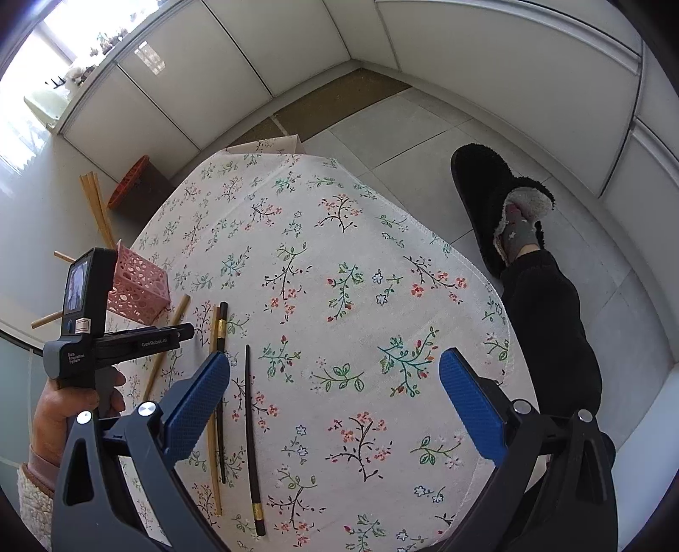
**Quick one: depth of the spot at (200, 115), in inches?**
That's 32.6 in.

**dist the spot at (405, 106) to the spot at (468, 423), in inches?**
Somewhere around 35.3 in.

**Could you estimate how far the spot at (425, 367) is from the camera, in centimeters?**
Estimated at 17.1 cm.

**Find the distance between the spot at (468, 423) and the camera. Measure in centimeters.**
The spot at (468, 423) sits about 7.7 cm away.

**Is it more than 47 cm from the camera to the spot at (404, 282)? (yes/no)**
No.

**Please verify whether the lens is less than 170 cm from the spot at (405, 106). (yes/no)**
Yes.

